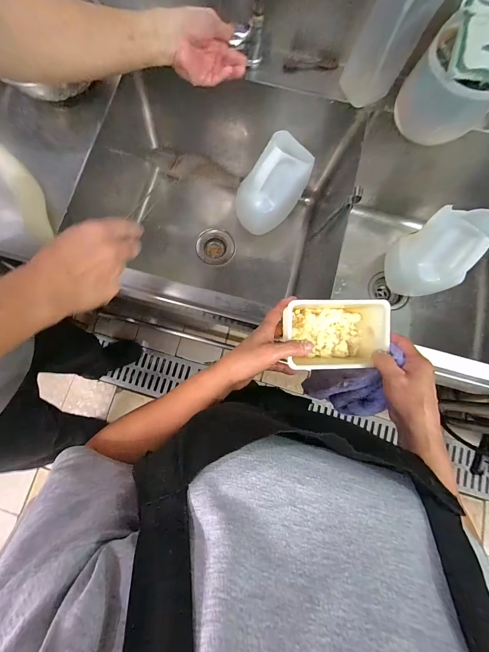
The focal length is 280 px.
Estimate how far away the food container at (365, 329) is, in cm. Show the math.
Endpoints: (282, 335), (390, 335)
Real size ≈ 15.2 cm
Size in pixels = 390 - 282 = 108 px
Distance from the camera = focal length × real size / size in pixels = 280 × 15.2 / 108 = 39.4 cm
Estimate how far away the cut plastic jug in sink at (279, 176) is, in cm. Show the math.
Endpoints: (301, 144), (245, 229)
Real size ≈ 25.7 cm
Size in pixels = √((301 - 245)² + (229 - 144)²) = 102 px
Distance from the camera = focal length × real size / size in pixels = 280 × 25.7 / 102 = 70.5 cm
